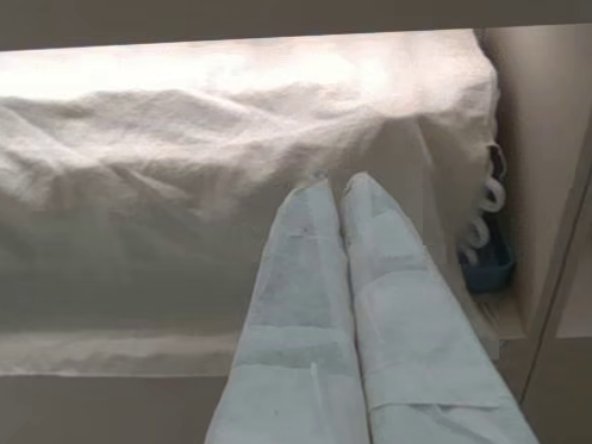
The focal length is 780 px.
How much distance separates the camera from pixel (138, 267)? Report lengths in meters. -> approx. 0.890 m
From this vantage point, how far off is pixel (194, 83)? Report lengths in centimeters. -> approx. 90.9 cm
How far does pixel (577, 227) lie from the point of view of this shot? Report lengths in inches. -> approx. 30.9 in
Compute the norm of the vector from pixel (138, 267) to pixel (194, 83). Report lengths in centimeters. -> approx. 22.3 cm
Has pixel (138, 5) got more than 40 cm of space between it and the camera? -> yes
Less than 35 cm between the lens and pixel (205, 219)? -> no
